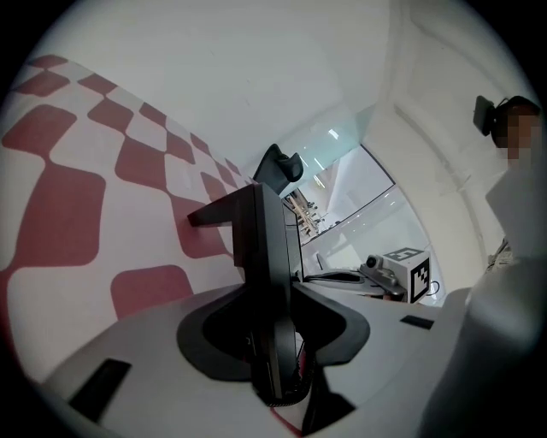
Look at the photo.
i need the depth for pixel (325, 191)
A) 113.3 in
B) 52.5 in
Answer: A
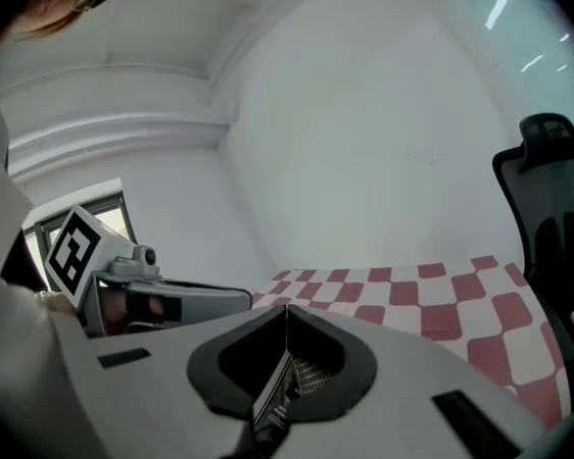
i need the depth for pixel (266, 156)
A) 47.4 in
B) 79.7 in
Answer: A
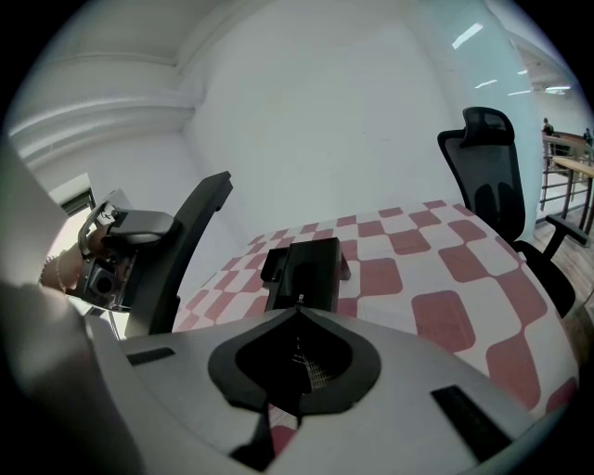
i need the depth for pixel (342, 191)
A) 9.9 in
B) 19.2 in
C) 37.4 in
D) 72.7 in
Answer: C
